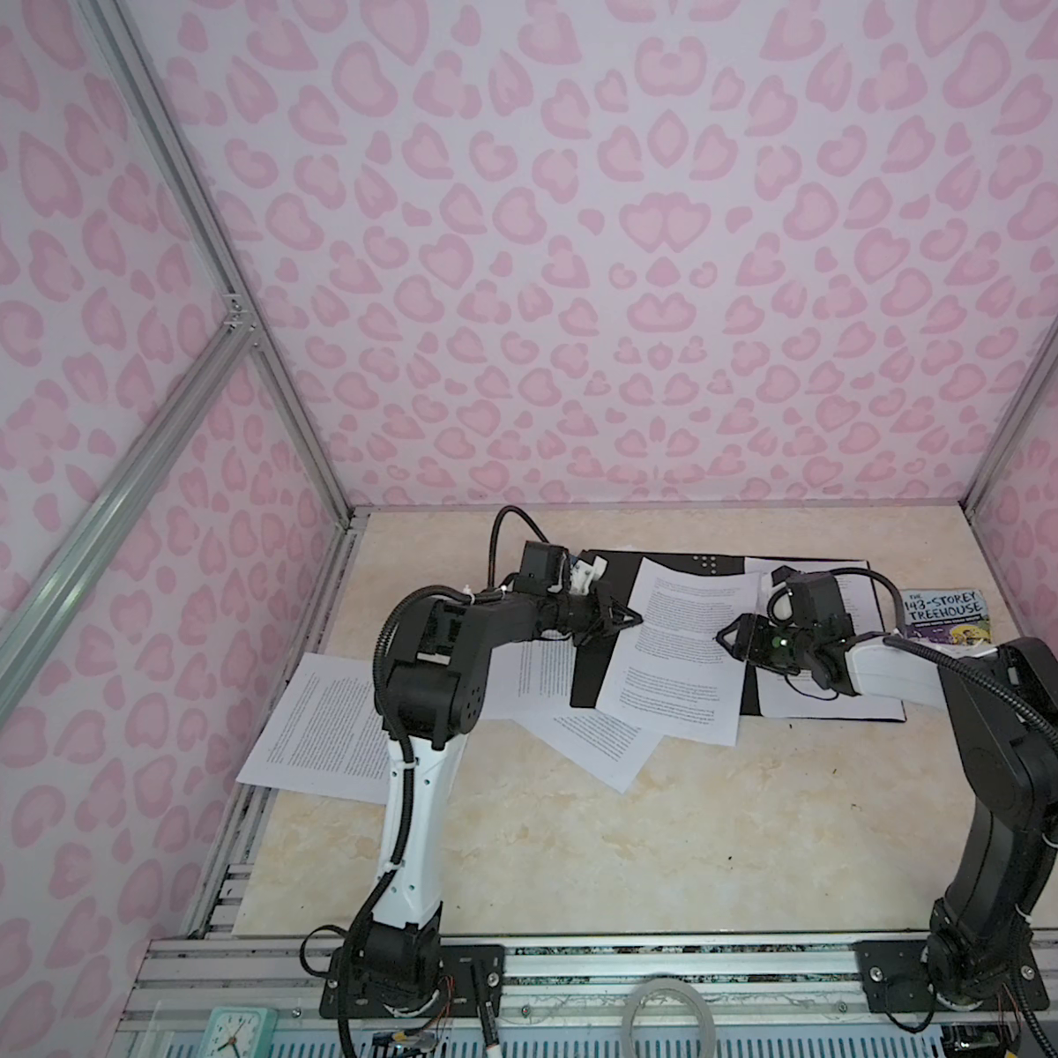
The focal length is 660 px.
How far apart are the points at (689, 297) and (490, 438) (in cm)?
41.5
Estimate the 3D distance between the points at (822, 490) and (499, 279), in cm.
68.9
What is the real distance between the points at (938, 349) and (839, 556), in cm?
36.5
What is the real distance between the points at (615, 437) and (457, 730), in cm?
66.3
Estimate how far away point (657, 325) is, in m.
1.001
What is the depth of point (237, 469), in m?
0.967
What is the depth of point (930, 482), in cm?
124.5
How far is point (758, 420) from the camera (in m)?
1.135
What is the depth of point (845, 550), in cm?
116.9
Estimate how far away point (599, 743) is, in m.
0.940
